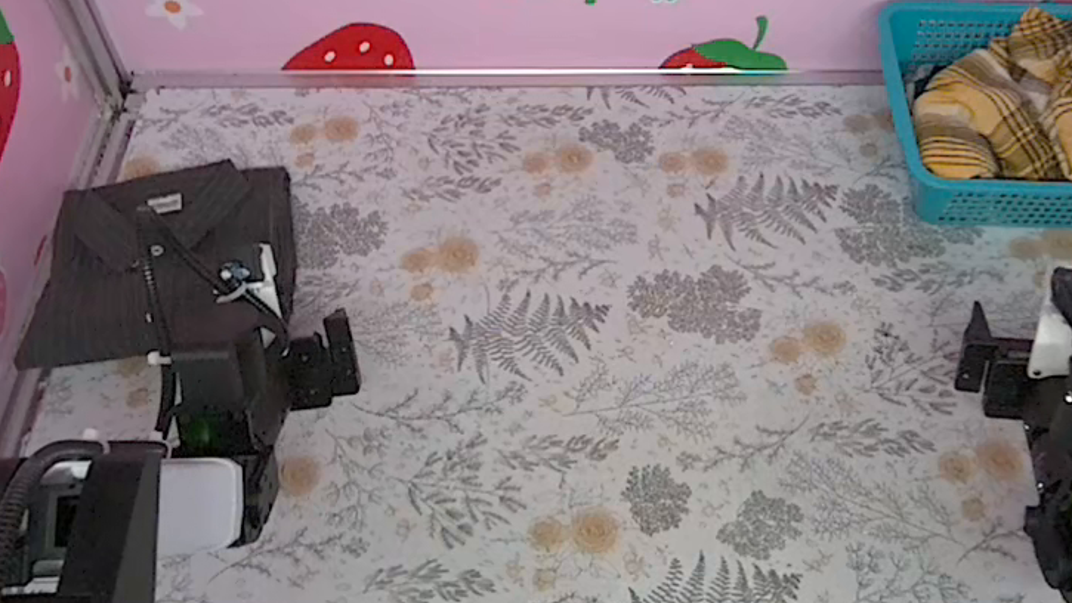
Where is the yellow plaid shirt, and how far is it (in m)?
(1019, 108), 1.056 m
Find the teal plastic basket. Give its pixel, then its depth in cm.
(954, 203), 105.5 cm
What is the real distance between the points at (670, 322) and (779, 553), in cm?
23.5
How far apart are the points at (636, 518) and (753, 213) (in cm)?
35.2
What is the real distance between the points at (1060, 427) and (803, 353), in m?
0.28
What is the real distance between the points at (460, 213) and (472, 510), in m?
0.32
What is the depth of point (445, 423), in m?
0.96
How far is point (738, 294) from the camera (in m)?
1.05
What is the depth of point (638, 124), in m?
1.20
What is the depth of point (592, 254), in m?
1.08
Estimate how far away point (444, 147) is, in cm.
117.9
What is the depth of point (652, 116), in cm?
120.2
